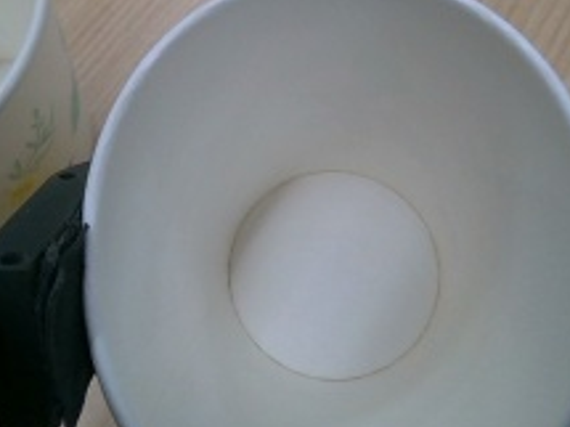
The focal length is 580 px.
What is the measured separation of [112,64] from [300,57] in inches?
3.92

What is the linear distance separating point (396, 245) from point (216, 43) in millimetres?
74

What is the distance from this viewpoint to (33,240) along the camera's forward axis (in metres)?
0.072

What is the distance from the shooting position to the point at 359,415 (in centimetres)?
10.7

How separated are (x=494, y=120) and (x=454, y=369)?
0.043 metres

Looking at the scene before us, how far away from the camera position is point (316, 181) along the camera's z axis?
148mm

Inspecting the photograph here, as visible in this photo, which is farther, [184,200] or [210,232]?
[210,232]

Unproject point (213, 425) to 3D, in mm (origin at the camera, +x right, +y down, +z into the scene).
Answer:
(-11, 32, 89)

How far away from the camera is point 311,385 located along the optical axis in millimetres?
129

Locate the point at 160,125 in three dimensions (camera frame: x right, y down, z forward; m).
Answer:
(-0.020, -0.014, 0.089)

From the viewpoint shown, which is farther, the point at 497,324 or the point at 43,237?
the point at 497,324

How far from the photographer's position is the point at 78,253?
0.077 meters

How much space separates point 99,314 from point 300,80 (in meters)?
0.055

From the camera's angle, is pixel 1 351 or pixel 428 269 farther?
pixel 428 269

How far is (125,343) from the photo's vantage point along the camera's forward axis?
82 mm

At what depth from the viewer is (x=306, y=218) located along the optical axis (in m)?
0.147

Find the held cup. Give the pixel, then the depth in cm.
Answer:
(345, 255), 14.4 cm

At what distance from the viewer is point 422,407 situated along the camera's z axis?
100 mm
